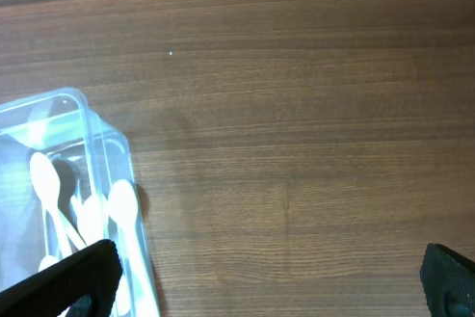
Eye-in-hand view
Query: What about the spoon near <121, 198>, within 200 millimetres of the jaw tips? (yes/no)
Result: no
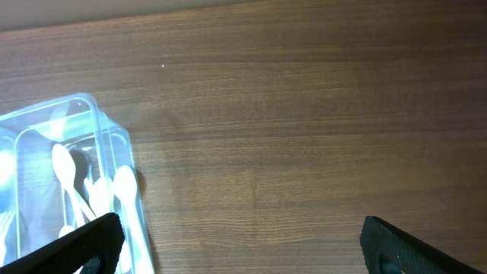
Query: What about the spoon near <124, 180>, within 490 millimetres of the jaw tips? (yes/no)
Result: yes
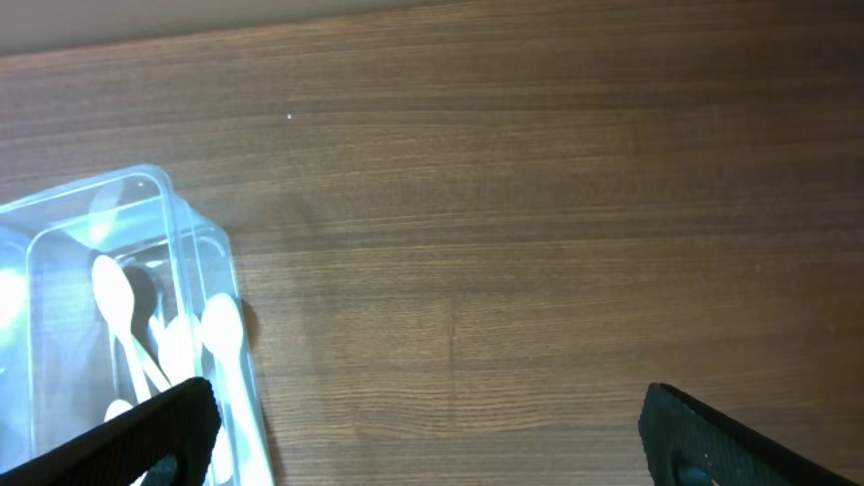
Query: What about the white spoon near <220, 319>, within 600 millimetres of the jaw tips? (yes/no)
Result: yes
